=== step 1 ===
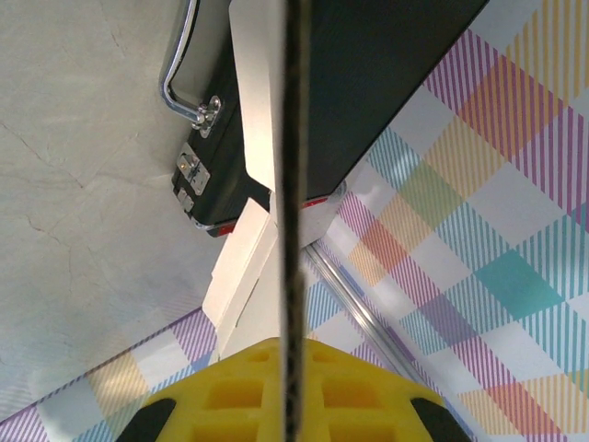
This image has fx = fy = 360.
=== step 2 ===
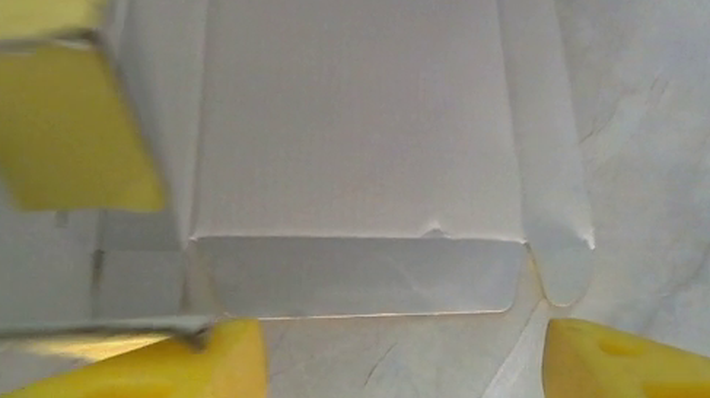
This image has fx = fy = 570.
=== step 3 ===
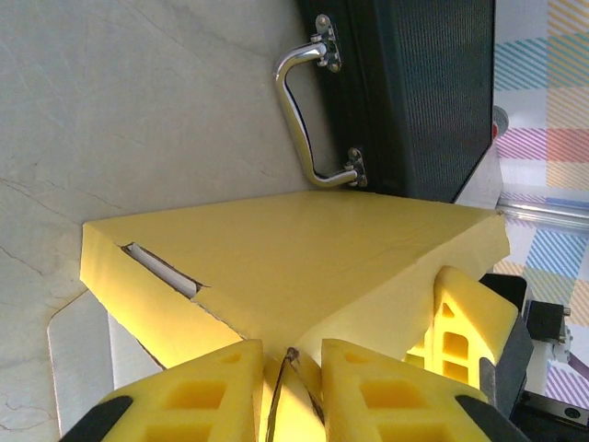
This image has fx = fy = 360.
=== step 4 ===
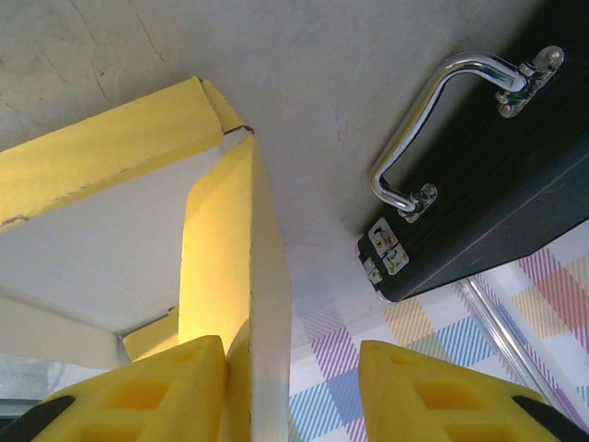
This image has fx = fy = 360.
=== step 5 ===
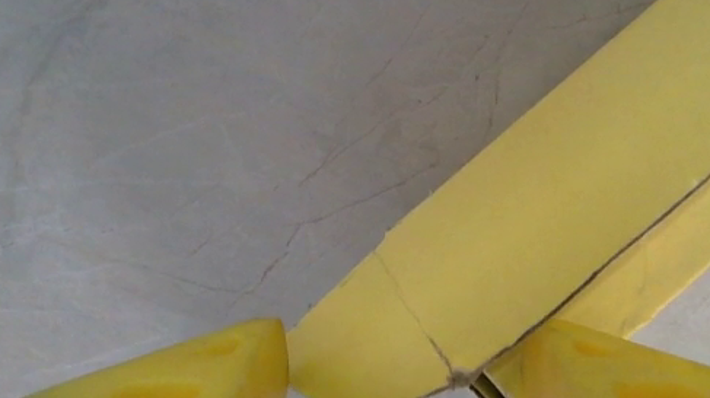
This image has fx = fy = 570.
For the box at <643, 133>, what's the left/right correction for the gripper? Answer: right 4.0 cm
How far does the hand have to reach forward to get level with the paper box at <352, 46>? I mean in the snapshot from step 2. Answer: about 16.8 cm
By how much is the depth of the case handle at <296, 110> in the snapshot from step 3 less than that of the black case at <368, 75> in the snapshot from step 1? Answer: 3.7 cm
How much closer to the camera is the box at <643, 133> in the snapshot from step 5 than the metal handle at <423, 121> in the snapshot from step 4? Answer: 9.6 cm
